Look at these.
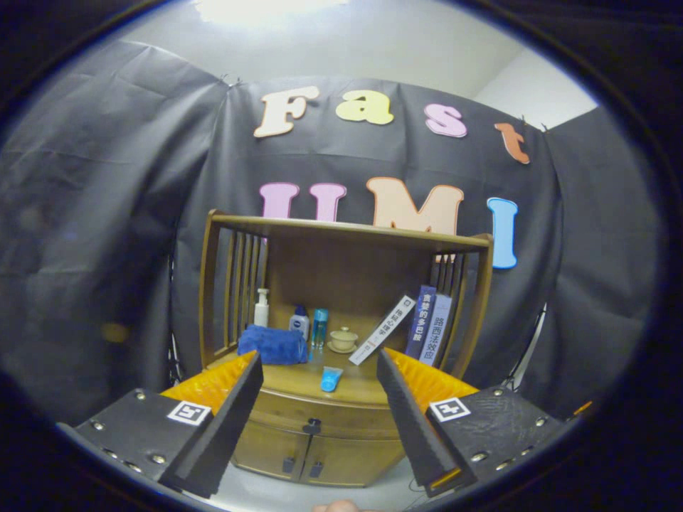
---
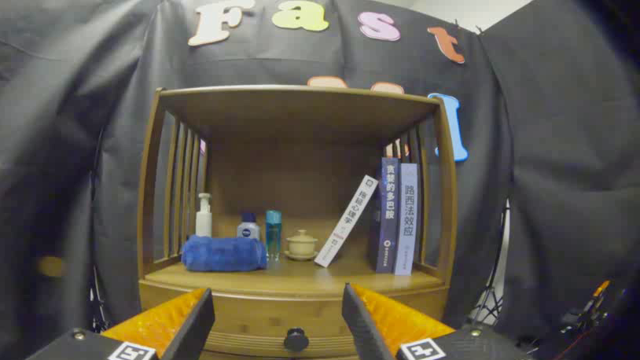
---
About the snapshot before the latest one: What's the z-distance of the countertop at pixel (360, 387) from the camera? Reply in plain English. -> Estimated at 43.8 centimeters.
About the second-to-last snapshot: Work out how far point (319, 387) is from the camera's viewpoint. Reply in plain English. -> Looks like 42.6 centimeters.
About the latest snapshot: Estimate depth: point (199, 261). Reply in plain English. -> That's 41.9 centimeters.
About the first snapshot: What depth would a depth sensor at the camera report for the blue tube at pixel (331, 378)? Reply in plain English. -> It's 43.2 centimeters away.
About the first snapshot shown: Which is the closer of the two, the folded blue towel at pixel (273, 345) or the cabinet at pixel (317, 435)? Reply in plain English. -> The cabinet is in front.
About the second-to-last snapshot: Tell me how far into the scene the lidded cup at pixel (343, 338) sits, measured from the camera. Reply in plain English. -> 62.4 centimeters or so.
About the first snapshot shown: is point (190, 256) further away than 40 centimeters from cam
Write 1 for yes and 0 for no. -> 1
